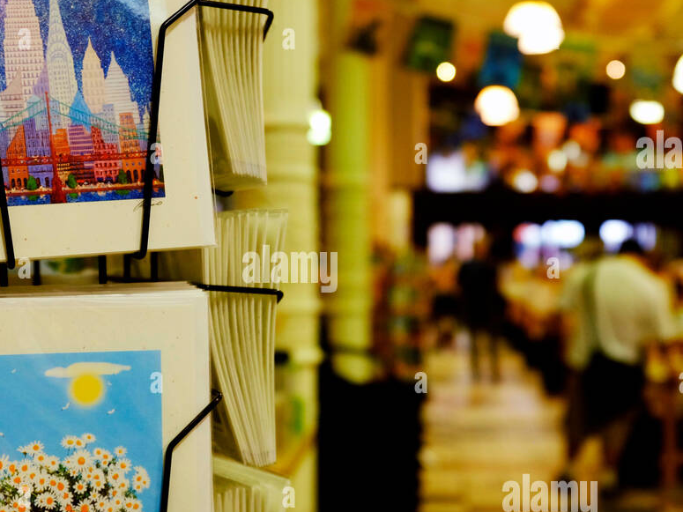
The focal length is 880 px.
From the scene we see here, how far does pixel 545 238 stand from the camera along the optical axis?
48.2 ft

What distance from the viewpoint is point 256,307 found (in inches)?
34.0

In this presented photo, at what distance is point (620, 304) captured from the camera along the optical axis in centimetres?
514

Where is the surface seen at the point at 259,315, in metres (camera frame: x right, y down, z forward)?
(-0.08, 0.06, 0.87)

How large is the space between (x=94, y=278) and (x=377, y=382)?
1.31 m

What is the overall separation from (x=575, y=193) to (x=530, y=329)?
317cm

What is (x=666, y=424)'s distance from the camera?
5.60 m

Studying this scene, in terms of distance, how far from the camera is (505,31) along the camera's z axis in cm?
552

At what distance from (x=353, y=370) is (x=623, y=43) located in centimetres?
307

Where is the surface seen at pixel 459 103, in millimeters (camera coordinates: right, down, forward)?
(1939, -2508, 14802)

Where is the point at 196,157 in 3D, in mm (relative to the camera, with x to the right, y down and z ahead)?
(-131, -88, 785)

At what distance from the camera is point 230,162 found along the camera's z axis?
84cm

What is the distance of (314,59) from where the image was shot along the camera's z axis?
3.18 m

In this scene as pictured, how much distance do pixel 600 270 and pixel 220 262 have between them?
185 inches

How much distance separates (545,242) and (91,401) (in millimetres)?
14439

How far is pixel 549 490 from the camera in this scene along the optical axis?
5420 millimetres

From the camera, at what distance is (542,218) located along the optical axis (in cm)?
1460

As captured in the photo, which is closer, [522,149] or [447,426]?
[447,426]

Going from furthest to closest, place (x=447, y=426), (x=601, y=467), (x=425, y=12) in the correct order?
(x=447, y=426)
(x=601, y=467)
(x=425, y=12)

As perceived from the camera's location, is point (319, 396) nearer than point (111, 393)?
No

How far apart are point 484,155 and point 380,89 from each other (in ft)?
19.2

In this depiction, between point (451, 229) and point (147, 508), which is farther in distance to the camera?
point (451, 229)

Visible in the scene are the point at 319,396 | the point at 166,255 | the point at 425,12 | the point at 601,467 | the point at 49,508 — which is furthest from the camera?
the point at 601,467
